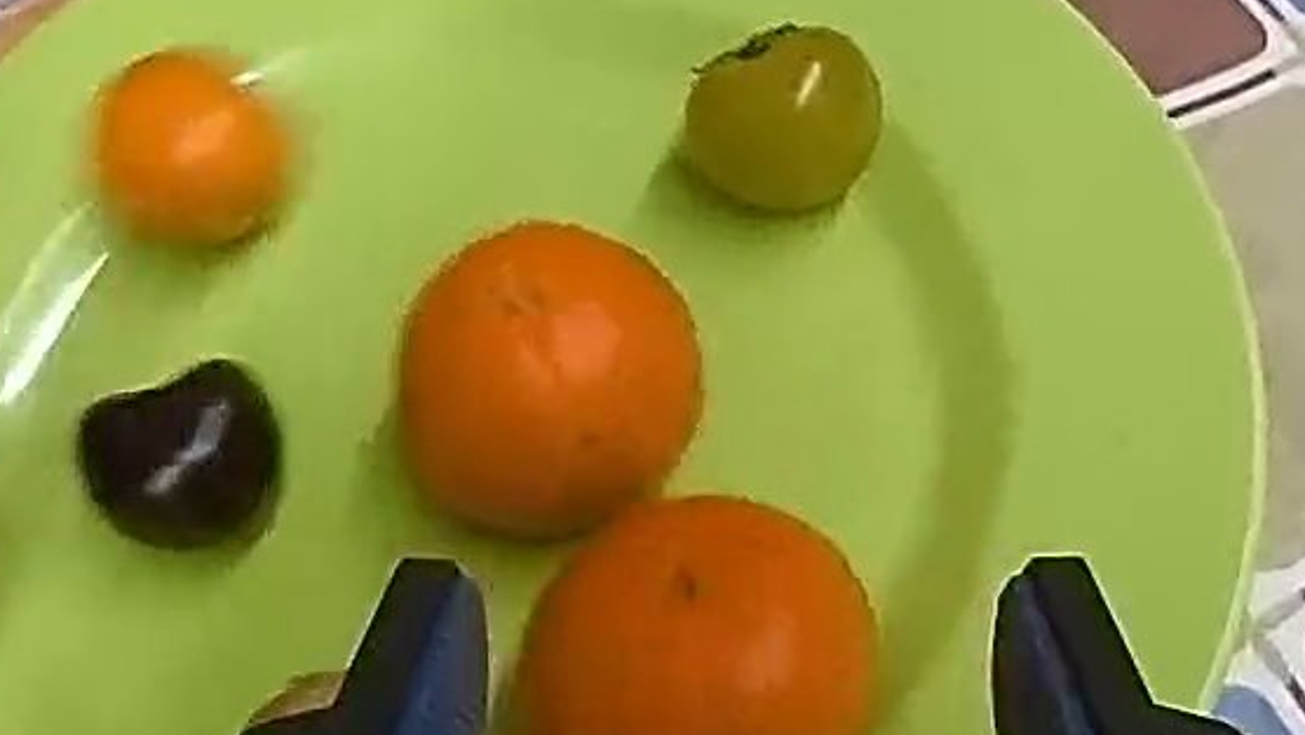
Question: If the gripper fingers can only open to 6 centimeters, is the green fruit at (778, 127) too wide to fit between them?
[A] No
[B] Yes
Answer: [A]

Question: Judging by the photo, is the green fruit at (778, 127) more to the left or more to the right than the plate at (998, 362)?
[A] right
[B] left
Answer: [B]

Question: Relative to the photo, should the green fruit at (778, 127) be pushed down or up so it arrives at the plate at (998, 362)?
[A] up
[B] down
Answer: [B]

